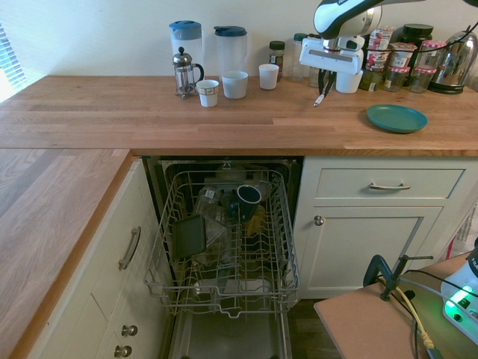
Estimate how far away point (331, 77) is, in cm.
97.9
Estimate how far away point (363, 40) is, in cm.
88.9
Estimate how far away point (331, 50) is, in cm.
91.1
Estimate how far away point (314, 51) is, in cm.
95.1
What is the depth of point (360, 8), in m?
0.662
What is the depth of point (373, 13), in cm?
75.5
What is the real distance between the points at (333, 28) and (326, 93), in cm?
29.8
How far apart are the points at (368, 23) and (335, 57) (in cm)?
16.8
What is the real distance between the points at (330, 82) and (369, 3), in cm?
35.6
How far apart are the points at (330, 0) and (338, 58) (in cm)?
22.7
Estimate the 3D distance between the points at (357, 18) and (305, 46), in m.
0.223
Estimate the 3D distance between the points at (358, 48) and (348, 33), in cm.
11.7
